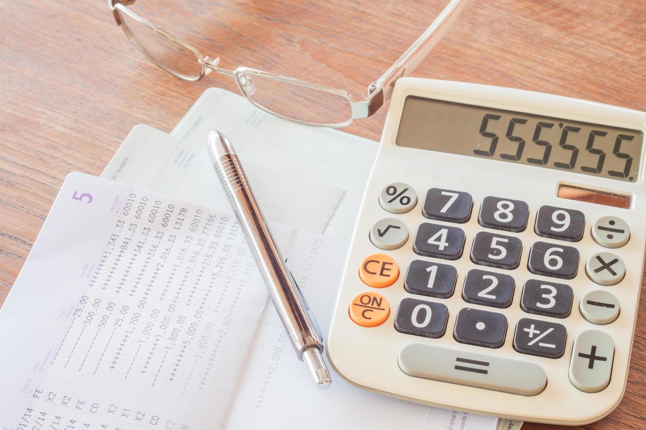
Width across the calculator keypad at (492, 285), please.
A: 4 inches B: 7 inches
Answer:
A
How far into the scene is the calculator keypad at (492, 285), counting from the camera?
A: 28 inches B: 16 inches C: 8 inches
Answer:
B
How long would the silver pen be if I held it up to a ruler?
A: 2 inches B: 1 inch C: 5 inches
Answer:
C
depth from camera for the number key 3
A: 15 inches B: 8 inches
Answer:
A
